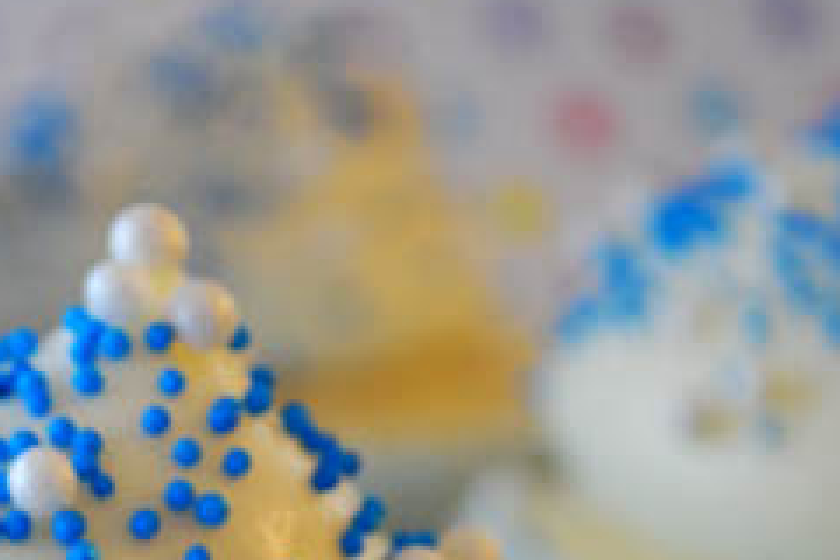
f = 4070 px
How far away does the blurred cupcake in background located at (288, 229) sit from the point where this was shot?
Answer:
The depth at the blurred cupcake in background located at (288, 229) is 0.412 m.
